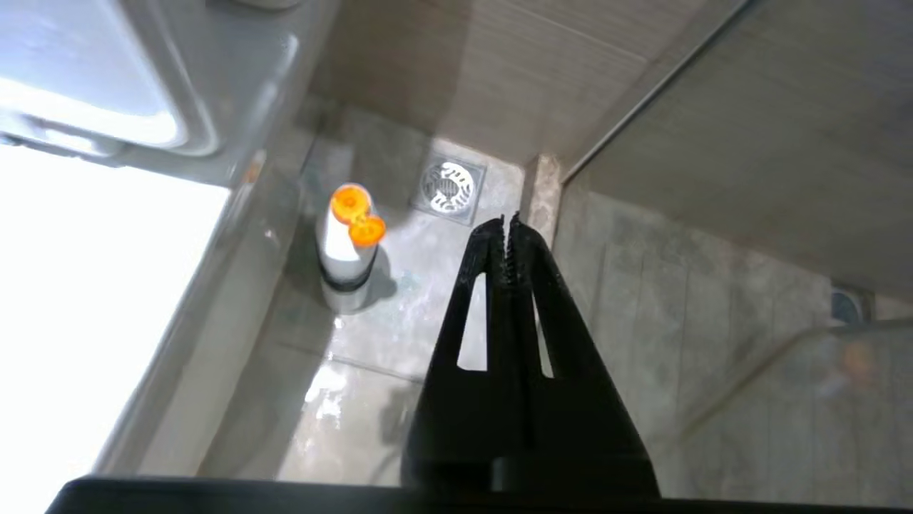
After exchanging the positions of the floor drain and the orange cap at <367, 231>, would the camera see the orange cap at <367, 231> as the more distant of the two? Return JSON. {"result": "yes"}
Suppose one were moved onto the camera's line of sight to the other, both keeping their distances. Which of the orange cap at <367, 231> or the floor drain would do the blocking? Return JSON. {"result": "the orange cap"}
